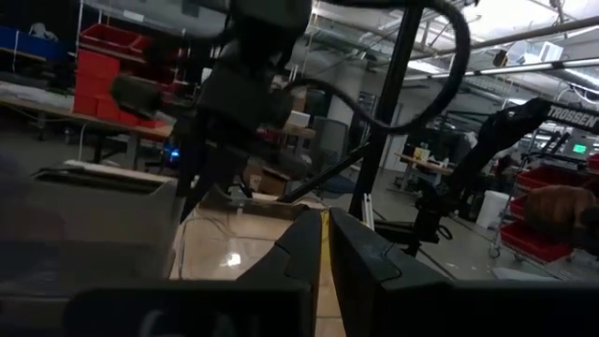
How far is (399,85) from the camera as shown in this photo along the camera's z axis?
0.760 meters

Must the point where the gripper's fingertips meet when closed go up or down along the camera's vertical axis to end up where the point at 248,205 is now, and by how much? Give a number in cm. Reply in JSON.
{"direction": "down", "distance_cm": 6.4}

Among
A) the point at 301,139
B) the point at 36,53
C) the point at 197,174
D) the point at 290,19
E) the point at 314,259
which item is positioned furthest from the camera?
the point at 36,53

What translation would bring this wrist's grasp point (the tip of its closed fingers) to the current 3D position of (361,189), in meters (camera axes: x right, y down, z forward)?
(0.151, 0.030, 0.702)

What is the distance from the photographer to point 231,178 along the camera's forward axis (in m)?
0.287

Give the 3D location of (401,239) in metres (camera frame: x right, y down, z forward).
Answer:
(0.292, 0.198, 0.881)

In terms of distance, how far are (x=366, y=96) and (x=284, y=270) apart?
5552 mm

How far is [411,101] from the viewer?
17.137 ft

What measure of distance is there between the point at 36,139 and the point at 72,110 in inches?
79.76

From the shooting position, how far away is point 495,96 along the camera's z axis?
5.131 m

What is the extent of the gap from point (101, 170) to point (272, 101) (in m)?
0.681

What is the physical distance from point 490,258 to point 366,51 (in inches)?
144.87

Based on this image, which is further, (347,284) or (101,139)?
(101,139)

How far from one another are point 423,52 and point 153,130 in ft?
14.863

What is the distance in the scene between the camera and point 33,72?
9.298 feet

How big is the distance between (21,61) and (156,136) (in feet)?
7.634

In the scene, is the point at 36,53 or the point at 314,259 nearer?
the point at 314,259

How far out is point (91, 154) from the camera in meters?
2.655

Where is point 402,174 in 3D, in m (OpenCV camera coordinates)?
(1.735, 0.056, 5.188)

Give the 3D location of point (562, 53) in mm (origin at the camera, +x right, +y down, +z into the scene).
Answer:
(3572, -1611, 4112)

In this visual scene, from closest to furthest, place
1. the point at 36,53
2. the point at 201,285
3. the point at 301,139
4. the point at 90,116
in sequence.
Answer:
1. the point at 201,285
2. the point at 90,116
3. the point at 301,139
4. the point at 36,53

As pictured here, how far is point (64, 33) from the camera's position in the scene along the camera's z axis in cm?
340.6

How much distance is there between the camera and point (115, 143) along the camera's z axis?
2.574 m

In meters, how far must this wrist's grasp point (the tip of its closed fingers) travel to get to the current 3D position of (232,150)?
0.189

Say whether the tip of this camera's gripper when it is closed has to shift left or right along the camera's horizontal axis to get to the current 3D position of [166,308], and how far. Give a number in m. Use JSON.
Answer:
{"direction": "left", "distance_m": 0.025}

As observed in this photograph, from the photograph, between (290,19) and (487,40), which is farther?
(487,40)

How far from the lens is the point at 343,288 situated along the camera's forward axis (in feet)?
0.281
